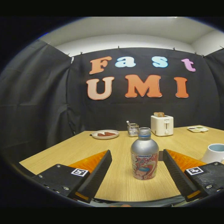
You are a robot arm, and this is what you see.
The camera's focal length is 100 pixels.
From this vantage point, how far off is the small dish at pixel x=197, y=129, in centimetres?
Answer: Somewhere near 52.6 centimetres.
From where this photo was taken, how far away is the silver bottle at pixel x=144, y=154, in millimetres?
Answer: The depth is 181 millimetres.
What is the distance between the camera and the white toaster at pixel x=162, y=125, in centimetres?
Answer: Roughly 55.1 centimetres from the viewpoint.
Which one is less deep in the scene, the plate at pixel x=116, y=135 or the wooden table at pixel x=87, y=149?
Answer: The wooden table is nearer the lens.
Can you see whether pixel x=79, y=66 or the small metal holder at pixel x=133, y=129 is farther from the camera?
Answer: Pixel x=79, y=66 sits farther back.
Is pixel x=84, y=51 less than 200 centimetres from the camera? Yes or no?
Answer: Yes
